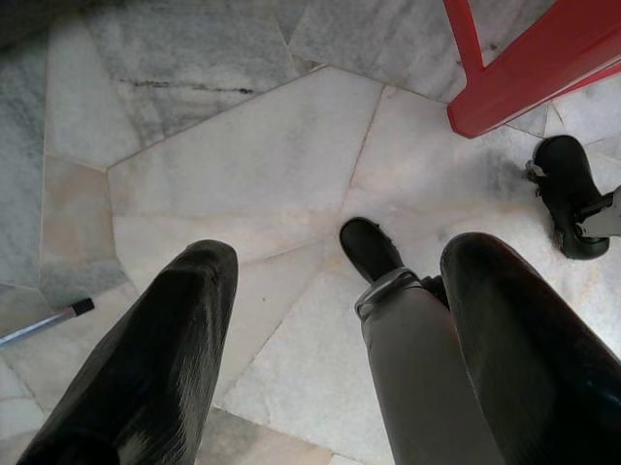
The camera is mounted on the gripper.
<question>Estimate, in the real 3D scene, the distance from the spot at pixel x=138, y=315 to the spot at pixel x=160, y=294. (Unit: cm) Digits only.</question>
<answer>0.6</answer>
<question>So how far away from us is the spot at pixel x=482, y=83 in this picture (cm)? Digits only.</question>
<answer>45.5</answer>
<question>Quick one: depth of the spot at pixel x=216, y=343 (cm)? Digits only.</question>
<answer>8.6</answer>
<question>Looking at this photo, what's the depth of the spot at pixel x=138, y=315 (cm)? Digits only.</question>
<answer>6.5</answer>
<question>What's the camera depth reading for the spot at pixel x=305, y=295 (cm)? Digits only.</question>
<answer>64.1</answer>
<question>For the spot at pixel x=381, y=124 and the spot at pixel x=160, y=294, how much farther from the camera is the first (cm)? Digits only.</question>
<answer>52.5</answer>
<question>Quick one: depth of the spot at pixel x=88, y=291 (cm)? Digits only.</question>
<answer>67.1</answer>
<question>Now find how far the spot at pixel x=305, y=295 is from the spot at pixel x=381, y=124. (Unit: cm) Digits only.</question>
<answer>29.5</answer>
